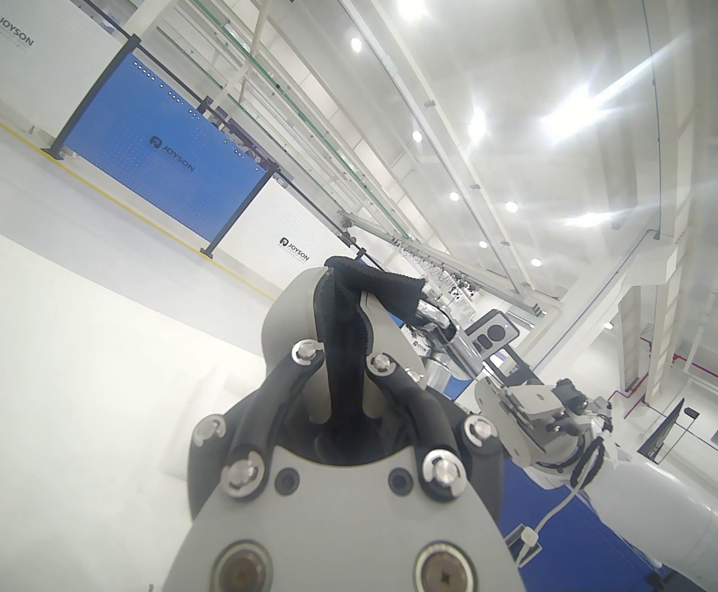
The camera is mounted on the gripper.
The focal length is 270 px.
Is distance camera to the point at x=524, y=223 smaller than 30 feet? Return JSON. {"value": true}
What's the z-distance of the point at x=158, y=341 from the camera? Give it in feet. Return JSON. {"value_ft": 1.3}
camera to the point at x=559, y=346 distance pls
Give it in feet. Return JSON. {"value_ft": 13.1}
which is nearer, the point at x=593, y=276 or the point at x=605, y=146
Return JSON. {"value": "point at x=605, y=146"}
